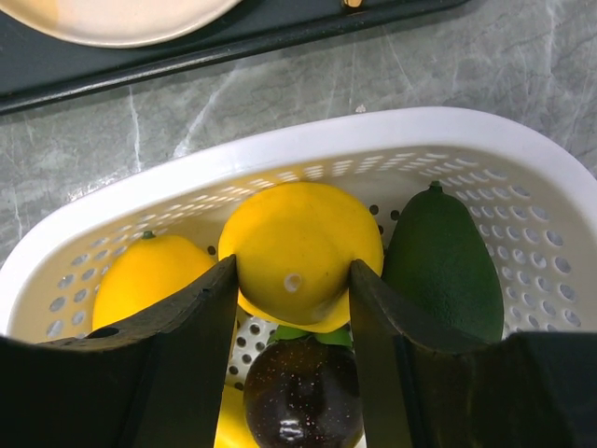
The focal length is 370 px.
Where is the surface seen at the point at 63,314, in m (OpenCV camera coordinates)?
(-0.105, 0.040, 0.157)

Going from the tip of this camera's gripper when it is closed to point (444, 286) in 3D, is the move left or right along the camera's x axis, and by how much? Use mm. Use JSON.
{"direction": "right", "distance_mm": 66}

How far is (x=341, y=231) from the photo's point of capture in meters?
0.150

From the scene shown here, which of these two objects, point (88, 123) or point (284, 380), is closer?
point (284, 380)

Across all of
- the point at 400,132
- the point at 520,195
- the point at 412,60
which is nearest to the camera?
the point at 400,132

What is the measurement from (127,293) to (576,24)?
25.5 cm

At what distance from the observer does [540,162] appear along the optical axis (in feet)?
0.379

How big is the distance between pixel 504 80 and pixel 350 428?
0.192 metres

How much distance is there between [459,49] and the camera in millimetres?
190

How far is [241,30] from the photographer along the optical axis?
7.35 inches

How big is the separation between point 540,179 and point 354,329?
0.078m

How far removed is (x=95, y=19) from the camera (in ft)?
0.613

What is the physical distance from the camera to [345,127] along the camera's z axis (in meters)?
0.116

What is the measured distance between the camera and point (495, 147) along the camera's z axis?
0.115 meters

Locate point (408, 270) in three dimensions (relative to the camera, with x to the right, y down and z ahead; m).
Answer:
(0.047, 0.022, 0.167)

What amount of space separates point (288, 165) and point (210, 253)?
0.110 metres

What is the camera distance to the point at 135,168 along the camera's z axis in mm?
210

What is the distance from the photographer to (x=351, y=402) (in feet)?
0.554

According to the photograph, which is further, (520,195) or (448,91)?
(448,91)

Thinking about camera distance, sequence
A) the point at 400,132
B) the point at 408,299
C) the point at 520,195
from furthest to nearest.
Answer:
the point at 408,299 → the point at 520,195 → the point at 400,132

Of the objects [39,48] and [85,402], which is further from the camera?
[39,48]

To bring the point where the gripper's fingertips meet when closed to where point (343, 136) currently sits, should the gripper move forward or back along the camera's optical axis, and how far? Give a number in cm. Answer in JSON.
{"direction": "back", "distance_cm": 3.3}

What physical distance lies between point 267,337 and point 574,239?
164 mm

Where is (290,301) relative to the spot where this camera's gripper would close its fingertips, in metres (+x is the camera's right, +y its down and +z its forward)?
(-0.001, 0.012, -0.008)

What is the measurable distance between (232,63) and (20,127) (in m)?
0.130

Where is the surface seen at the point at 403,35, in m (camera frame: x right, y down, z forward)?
(0.051, -0.098, 0.190)

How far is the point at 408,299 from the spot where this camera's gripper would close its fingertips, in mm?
56
